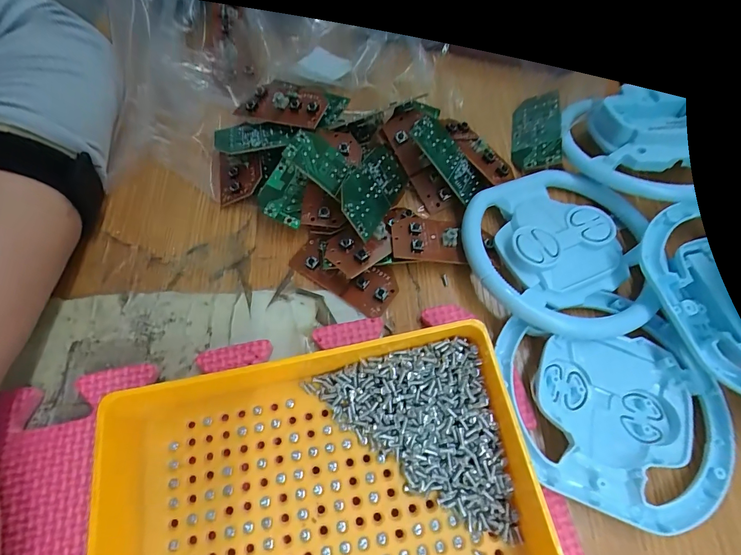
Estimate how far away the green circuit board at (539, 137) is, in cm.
24.5
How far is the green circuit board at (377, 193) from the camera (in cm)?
20.8
